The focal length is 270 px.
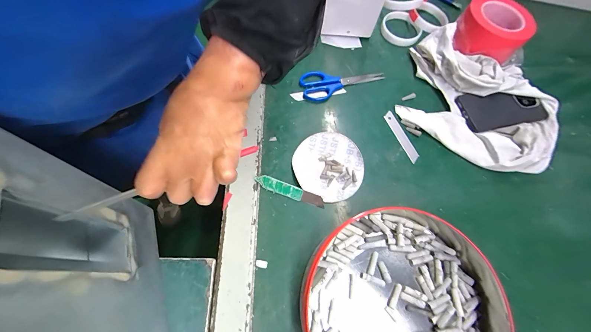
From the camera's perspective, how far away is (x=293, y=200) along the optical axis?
0.418 meters

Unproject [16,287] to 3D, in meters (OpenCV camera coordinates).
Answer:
(-0.169, 0.074, 0.161)

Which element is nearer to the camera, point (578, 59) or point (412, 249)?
point (412, 249)

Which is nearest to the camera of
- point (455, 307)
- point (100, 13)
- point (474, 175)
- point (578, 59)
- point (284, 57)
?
point (100, 13)

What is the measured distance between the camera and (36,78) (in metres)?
0.180

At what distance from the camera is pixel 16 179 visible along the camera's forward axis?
18.1cm

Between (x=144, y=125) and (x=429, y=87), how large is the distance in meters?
0.508

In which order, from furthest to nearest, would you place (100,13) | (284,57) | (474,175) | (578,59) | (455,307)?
(578,59) > (474,175) > (455,307) > (284,57) > (100,13)

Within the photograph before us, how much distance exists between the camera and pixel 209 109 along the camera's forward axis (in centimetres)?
23.6

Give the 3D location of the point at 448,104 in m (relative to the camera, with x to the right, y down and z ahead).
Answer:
(0.288, -0.116, 0.501)

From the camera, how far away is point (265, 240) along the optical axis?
39.4cm

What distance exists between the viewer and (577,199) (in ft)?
1.445

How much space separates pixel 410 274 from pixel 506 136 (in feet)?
0.965

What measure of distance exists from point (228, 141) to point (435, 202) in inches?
13.89

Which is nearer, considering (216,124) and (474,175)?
(216,124)

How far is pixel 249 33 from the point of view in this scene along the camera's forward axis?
236 mm

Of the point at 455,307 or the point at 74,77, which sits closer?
the point at 74,77

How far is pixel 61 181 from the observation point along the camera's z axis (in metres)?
0.225

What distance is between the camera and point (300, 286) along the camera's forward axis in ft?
1.196

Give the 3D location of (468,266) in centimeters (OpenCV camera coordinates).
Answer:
(24.9, 14.5, 38.3)

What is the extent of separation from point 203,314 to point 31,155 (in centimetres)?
26.6

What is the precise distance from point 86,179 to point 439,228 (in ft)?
1.492

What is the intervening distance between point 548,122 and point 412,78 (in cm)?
24.9
